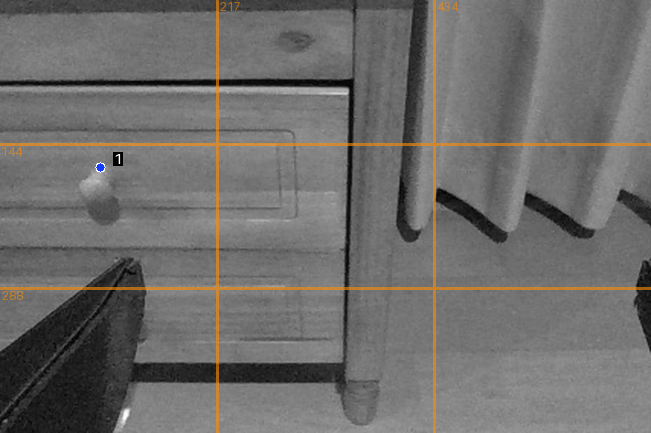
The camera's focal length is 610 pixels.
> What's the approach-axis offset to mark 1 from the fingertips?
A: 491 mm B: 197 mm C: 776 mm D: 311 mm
D: 311 mm
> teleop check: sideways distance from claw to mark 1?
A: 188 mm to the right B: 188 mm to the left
B: 188 mm to the left
